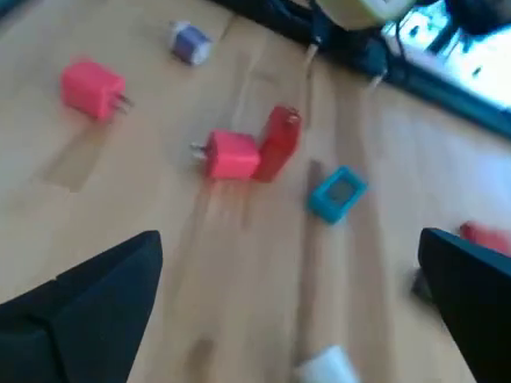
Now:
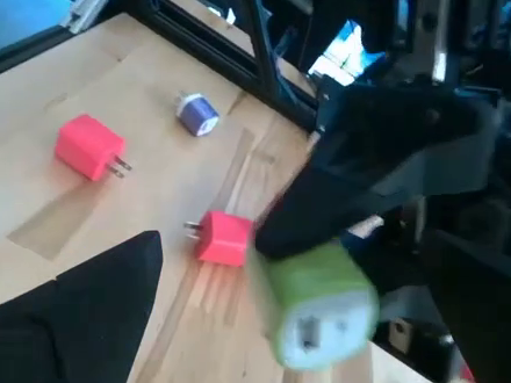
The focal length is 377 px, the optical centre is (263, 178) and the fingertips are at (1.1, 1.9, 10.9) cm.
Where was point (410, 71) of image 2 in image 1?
out of view
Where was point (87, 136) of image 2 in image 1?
[88, 79]
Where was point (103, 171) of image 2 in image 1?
[108, 109]
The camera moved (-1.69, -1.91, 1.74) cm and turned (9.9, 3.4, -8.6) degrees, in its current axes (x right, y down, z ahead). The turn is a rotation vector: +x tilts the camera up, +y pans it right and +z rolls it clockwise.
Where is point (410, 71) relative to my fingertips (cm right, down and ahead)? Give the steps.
Match in image 1: out of view, so can't triangulate
Depth by eye ≈ 14.6 cm
Right of the camera = (x − centre x) × depth ÷ focal length = (410 − 263) × 14.6 ÷ 377 = 5.7 cm
Down from the camera = (y − centre y) × depth ÷ focal length = (71 − 178) × 14.6 ÷ 377 = -4.1 cm
Offset = (right, down, depth) − fingertips = (5.7, -4.1, 14.6) − (1.1, 1.9, 10.9) = (4.6, -6.0, 3.7) cm
Between the fingers? no
